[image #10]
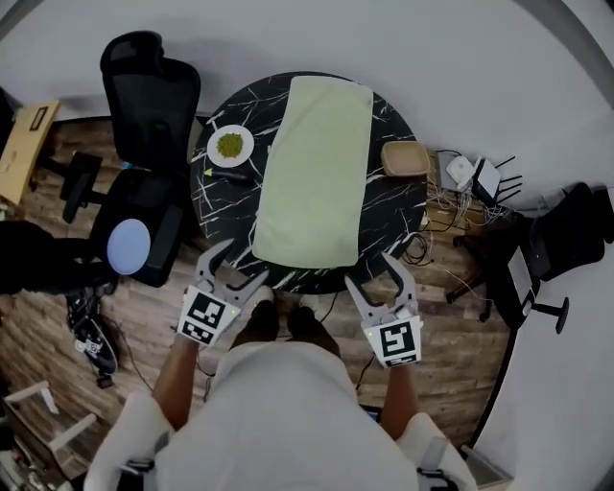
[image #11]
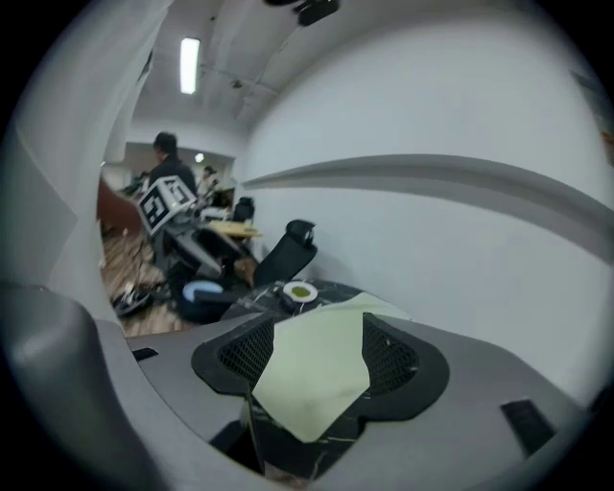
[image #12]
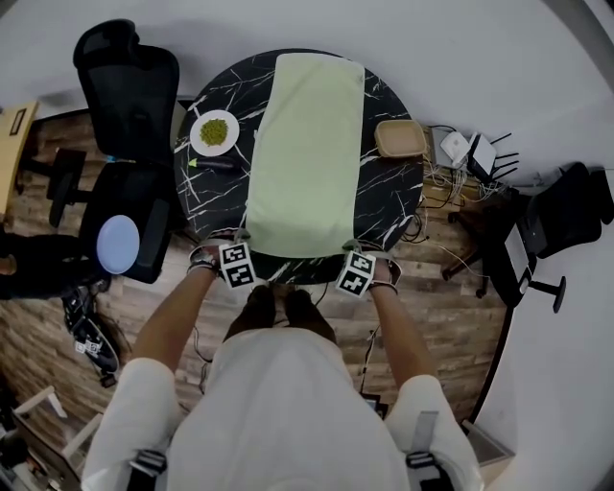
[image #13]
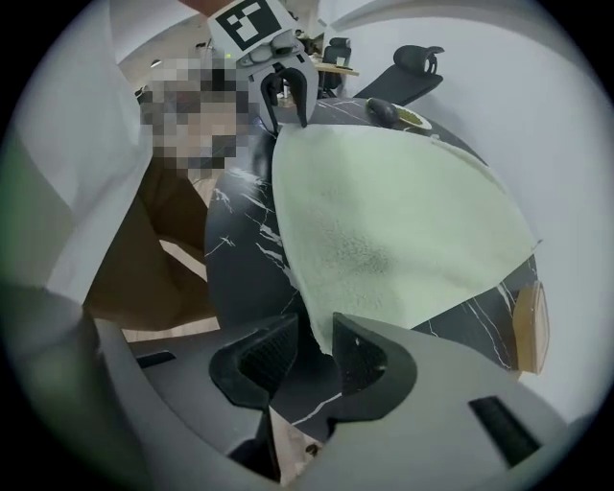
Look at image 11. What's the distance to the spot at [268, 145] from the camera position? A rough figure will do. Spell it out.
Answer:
One thousand nine hundred thirteen millimetres.
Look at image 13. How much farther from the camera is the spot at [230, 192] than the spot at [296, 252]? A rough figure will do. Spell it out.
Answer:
Thirty-three millimetres.
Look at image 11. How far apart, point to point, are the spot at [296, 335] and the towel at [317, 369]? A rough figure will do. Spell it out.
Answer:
One hundred twenty-eight millimetres.
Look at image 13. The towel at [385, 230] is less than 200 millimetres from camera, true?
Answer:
Yep.
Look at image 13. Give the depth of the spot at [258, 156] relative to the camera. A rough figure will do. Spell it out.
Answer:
One hundred eighty-one millimetres.
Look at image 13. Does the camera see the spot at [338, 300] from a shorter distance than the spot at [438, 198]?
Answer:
Yep.
